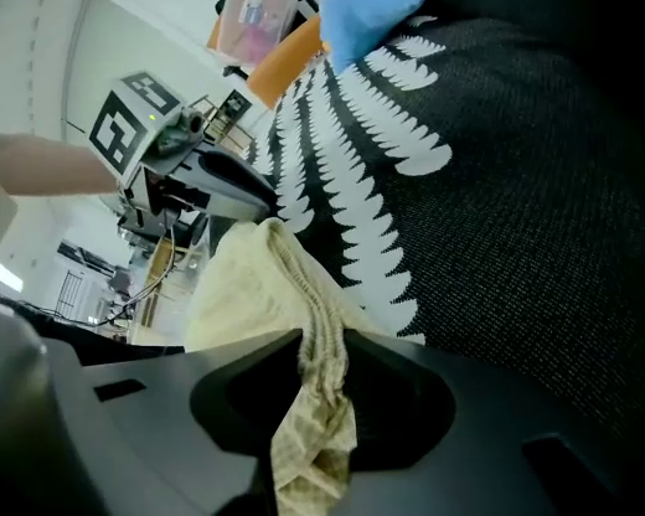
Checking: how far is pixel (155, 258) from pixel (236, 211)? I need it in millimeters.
Roughly 1948 mm

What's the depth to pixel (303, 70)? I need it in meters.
Roughly 0.493 m

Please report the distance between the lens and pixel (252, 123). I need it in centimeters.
Roughly 137.6 cm

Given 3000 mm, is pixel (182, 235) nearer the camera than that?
Yes

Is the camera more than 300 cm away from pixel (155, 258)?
No

